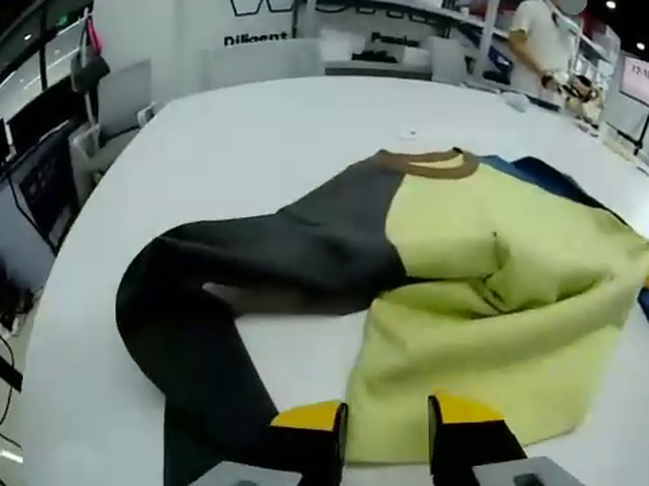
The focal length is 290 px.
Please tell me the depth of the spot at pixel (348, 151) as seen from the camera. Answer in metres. 0.338 metres
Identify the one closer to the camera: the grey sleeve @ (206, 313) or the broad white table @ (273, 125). the grey sleeve
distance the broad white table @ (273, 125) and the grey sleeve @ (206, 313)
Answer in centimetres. 34.9 centimetres
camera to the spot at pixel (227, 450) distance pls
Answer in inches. 3.9 inches
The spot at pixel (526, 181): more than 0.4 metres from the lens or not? no
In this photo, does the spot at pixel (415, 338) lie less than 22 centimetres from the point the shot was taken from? yes
